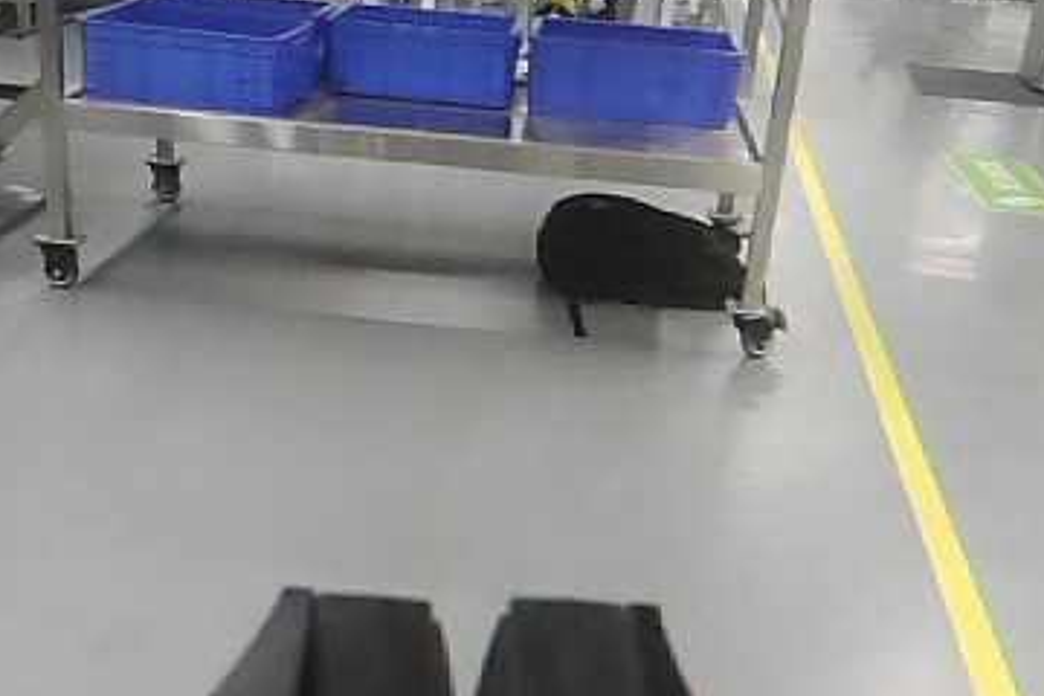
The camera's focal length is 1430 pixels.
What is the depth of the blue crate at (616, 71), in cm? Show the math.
Actual size ≈ 39.0 cm
Opposite edges: (530, 65), (739, 80)
Size in the image = √((739 - 530)² + (80 - 65)²) = 210 px
Depth = focal length × actual size / size in the image = 1430 × 39.0 / 210 = 265.6 cm
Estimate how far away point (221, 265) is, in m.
2.94
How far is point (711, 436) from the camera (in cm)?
237.7
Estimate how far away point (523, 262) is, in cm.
310.1
